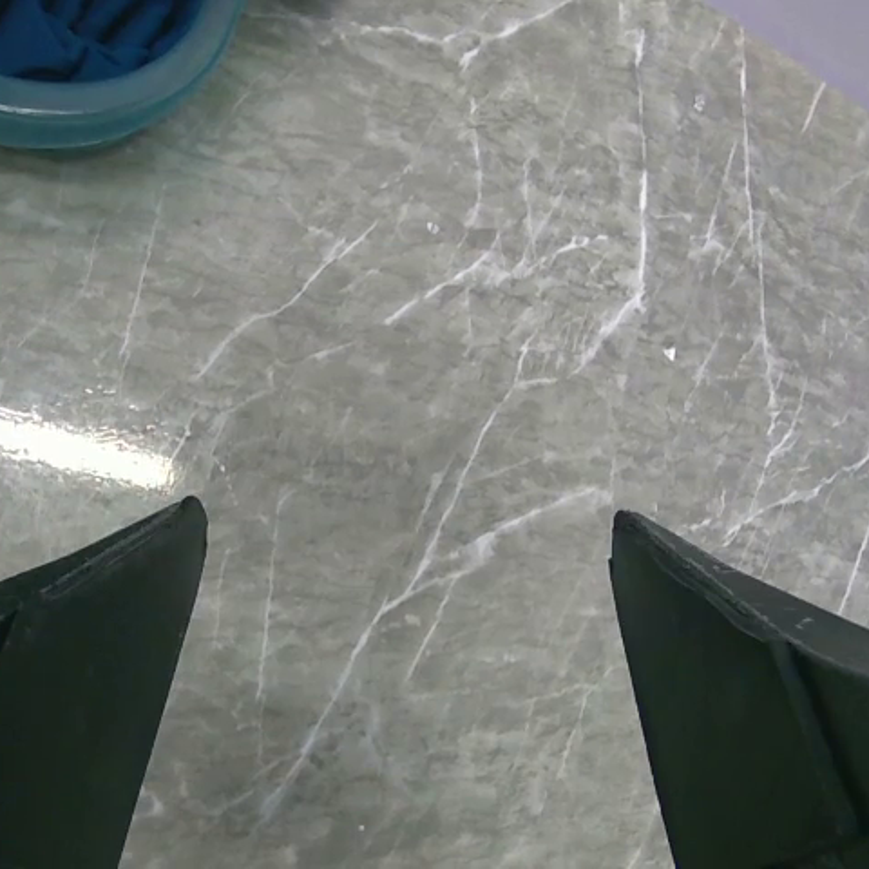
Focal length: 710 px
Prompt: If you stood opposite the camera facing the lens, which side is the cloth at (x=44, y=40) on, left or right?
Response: right

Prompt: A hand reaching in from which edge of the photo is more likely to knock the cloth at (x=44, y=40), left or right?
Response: left

